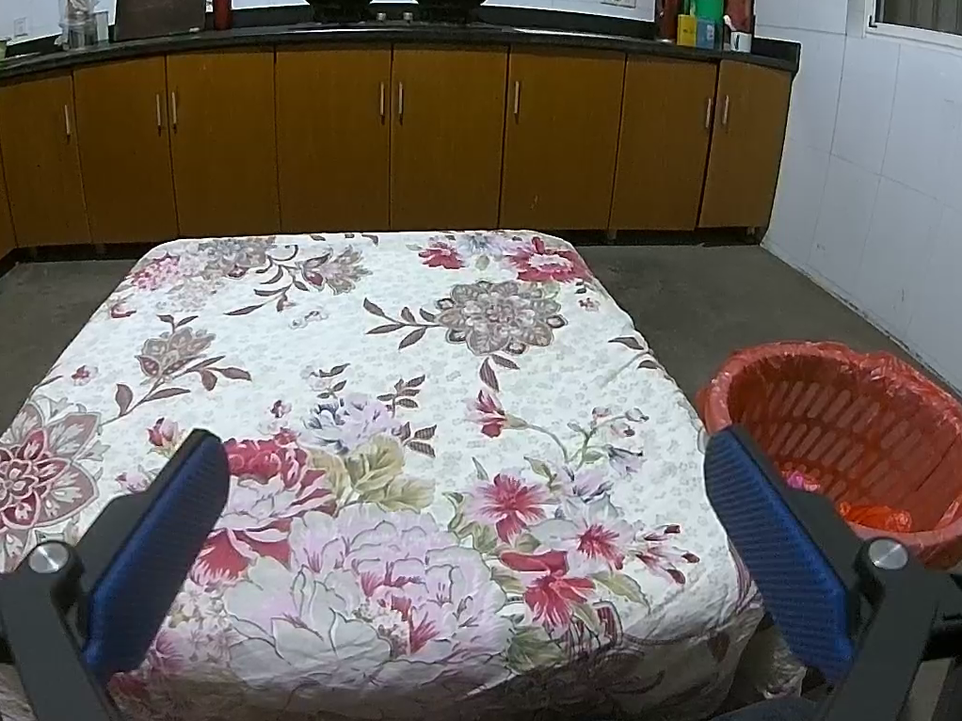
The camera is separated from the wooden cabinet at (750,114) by 199 centimetres.
